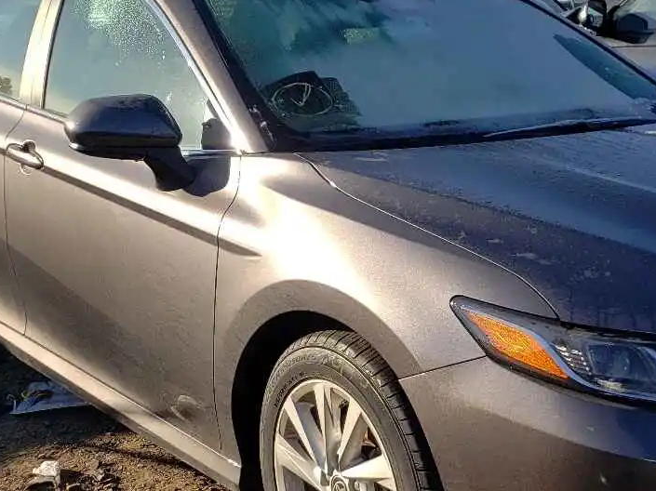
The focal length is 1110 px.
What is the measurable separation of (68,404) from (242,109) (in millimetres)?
1853

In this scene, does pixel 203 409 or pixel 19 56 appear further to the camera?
pixel 19 56

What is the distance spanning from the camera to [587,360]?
204 cm

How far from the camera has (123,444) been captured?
13.1 ft

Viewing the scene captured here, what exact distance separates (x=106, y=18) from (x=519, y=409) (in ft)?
7.00

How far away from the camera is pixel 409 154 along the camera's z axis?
9.31ft

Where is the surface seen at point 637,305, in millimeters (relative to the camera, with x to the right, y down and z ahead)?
(591, 114, 2071)

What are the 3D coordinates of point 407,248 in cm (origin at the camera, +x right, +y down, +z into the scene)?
(17, 1, 237)

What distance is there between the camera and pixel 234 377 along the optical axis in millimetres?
2844

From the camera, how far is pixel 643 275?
7.00ft

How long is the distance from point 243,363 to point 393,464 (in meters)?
0.61

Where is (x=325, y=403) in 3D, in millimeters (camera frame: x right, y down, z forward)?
(-5, 363, 2564)

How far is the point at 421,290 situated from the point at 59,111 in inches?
71.2

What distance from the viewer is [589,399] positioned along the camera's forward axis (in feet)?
6.58

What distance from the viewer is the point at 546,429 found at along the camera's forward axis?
79.6 inches

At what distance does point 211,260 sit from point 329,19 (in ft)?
2.94

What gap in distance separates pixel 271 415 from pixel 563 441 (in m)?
0.94

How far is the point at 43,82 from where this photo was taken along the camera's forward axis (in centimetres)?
382

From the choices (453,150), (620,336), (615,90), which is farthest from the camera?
(615,90)

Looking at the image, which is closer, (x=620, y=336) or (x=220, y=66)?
(x=620, y=336)

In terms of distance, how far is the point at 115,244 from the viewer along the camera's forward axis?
3.25 metres

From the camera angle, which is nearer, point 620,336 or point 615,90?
point 620,336

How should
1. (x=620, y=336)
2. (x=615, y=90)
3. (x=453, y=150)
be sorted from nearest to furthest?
(x=620, y=336), (x=453, y=150), (x=615, y=90)
